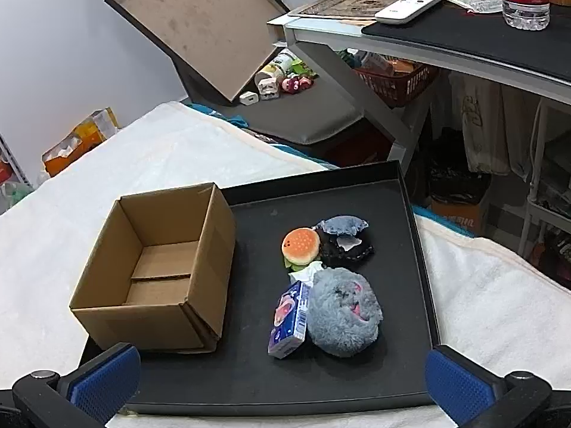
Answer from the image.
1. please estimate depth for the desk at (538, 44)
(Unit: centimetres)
39.7 cm
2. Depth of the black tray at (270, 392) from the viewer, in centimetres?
44.3 cm
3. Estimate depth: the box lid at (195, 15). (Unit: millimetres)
986 mm
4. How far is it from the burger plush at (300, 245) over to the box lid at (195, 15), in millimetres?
756 mm
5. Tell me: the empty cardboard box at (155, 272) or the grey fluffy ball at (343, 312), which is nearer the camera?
the grey fluffy ball
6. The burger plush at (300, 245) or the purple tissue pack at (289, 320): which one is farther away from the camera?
the burger plush
